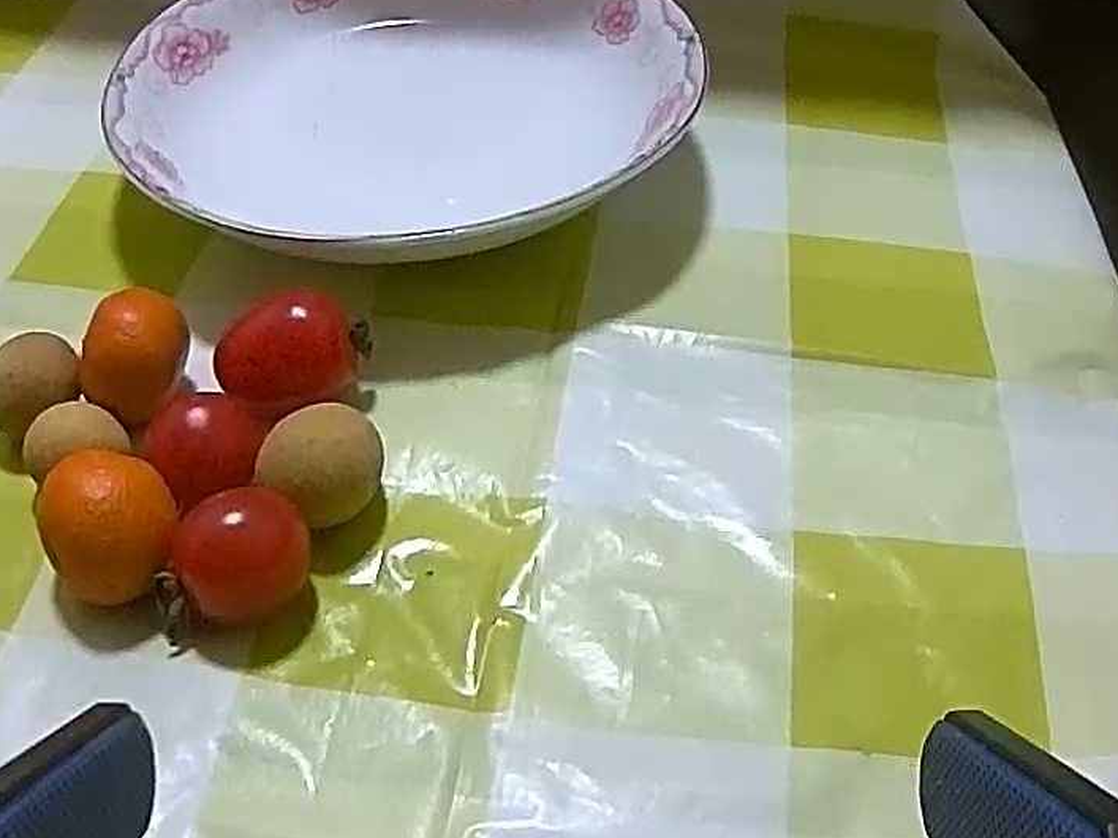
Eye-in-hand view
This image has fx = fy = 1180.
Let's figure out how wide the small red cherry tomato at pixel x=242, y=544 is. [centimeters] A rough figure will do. 3 cm
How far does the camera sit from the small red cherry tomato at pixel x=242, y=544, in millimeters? 231 mm
